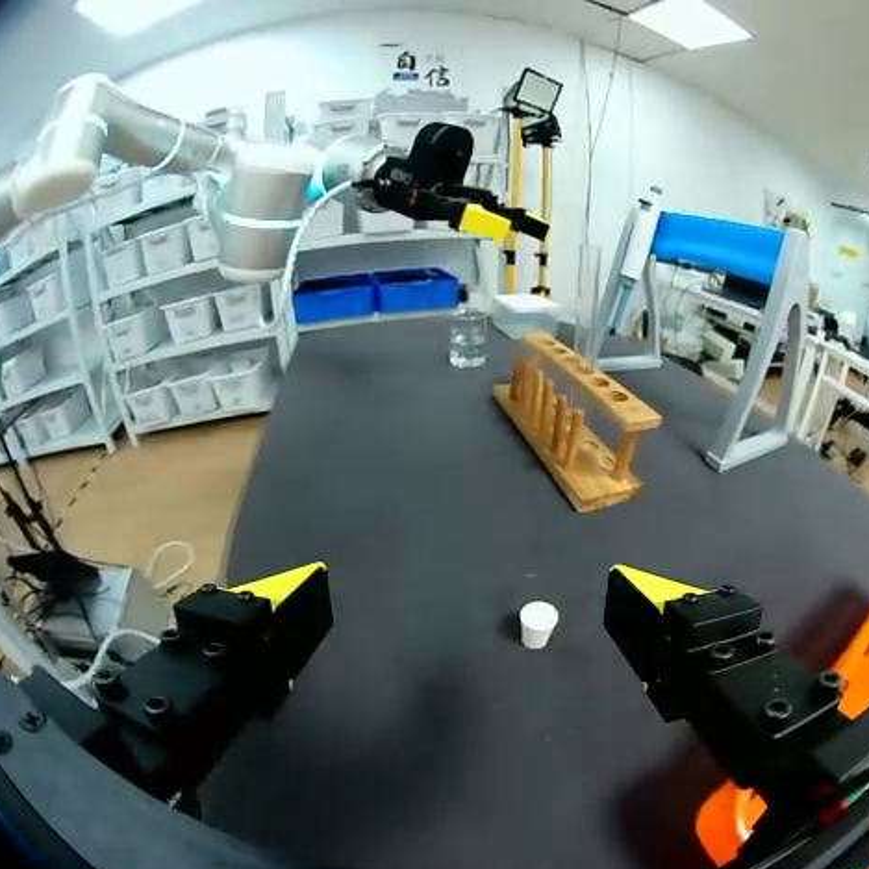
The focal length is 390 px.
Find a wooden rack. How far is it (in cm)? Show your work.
Pixel: (593, 473)
Opposite edges: (543, 464), (609, 376)
Size in pixels = √((609 − 543)² + (464 − 376)²) = 110 px
Real size ≈ 10.6 cm
Distance = focal length × real size / size in pixels = 390 × 10.6 / 110 = 37.6 cm
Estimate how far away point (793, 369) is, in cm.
34.6
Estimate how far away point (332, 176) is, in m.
0.372
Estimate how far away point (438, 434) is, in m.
0.435
